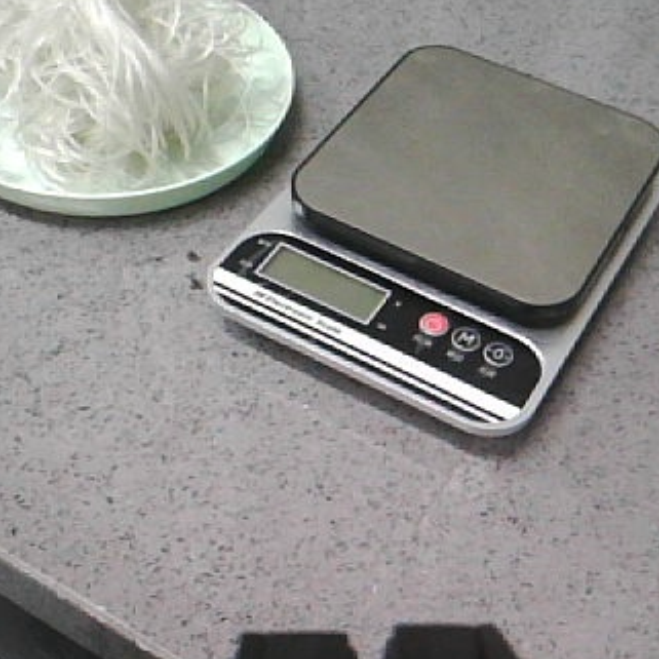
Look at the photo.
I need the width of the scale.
142 mm
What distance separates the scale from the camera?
418 mm
